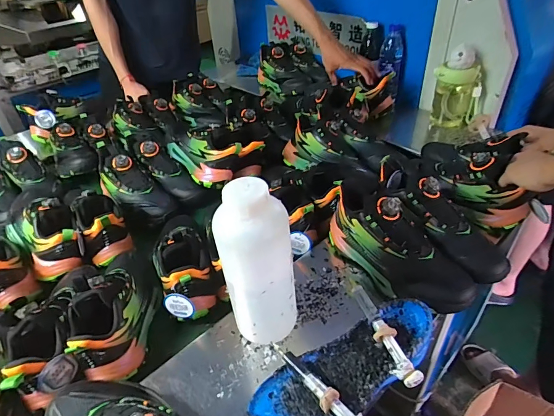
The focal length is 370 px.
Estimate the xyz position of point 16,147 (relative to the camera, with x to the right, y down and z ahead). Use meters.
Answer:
(-0.610, -0.141, 0.860)

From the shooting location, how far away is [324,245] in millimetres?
698

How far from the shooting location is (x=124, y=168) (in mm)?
814

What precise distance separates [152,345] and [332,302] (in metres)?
0.291

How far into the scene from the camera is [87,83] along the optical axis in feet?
5.178

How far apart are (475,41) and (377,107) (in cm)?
27.8

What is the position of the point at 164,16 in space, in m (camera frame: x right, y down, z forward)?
(-0.336, -0.570, 1.094)

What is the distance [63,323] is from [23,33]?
1.541m

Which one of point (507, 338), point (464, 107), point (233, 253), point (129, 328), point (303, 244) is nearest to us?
point (233, 253)

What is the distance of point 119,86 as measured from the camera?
3.958 feet

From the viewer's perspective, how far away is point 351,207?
0.607 meters

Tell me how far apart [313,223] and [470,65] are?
56.1 centimetres

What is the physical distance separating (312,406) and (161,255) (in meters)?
0.311

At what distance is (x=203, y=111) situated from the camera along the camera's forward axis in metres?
1.106

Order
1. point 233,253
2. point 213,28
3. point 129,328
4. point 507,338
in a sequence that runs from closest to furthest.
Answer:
point 233,253 < point 129,328 < point 507,338 < point 213,28

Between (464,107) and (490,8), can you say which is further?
(464,107)

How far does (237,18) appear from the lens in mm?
1479

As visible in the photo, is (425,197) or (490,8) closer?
(425,197)

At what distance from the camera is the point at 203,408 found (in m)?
0.473

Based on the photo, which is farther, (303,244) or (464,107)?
(464,107)

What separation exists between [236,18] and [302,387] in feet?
4.702

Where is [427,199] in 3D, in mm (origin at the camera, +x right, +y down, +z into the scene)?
(254, -15, 618)

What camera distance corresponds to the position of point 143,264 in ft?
2.157
